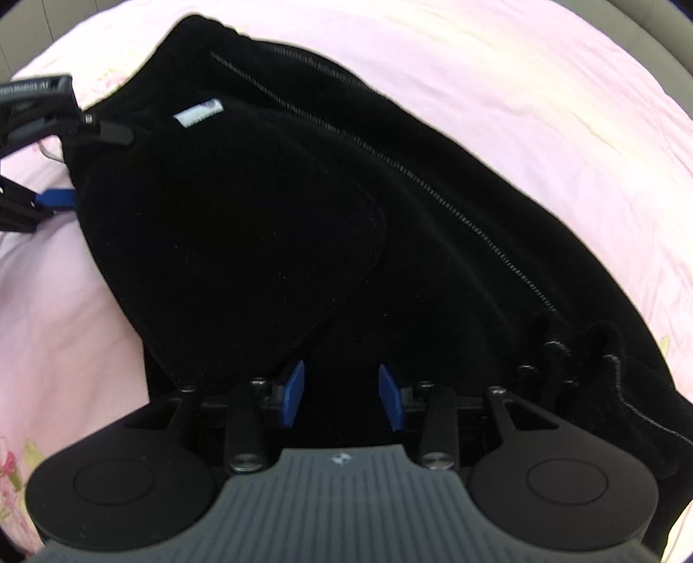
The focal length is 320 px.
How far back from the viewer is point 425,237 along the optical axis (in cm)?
15.2

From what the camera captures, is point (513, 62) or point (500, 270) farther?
point (513, 62)

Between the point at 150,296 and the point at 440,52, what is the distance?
394mm

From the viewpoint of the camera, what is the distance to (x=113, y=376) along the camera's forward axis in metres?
0.134

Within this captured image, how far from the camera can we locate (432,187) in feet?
0.563

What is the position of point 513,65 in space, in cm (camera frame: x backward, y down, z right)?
(-31.4, -31.7, 24.0)

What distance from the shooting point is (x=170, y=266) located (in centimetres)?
13.8

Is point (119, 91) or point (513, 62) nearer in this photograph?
point (119, 91)

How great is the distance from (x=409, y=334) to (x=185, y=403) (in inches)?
3.80

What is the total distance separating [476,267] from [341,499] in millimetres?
141

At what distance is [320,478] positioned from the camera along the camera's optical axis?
5.2 centimetres

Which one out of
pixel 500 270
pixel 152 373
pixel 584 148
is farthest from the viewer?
pixel 584 148

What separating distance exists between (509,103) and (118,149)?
360mm

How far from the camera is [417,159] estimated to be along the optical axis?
0.185 metres

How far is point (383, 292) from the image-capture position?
0.144m

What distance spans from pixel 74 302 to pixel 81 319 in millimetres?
13

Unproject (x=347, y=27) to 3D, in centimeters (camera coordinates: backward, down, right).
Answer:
(-29.6, -32.8, 1.0)

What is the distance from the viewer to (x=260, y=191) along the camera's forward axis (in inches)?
5.98

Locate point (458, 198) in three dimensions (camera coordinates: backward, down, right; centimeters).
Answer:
(-16.9, -5.5, 6.8)

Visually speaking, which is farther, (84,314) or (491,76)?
(491,76)

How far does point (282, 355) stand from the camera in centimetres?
13.2

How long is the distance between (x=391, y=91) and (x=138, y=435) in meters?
0.294

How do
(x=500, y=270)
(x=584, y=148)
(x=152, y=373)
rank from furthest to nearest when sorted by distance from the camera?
(x=584, y=148) → (x=500, y=270) → (x=152, y=373)
